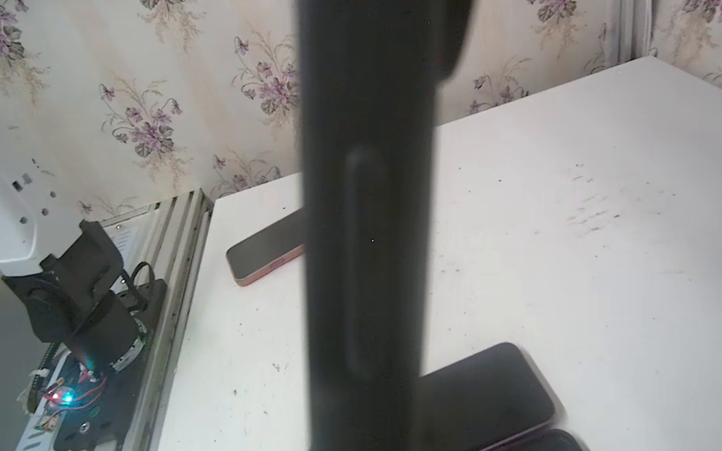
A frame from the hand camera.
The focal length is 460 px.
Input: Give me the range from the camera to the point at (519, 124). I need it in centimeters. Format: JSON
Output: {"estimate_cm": 65.4}
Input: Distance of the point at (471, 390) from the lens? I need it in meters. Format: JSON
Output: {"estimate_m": 0.369}
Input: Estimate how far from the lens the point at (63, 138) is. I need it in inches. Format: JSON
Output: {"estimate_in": 27.4}
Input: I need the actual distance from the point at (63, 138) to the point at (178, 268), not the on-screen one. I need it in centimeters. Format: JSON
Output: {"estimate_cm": 28.9}
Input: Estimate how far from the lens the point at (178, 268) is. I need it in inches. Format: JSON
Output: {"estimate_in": 24.2}
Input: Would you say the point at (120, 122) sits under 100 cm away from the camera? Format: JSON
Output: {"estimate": true}
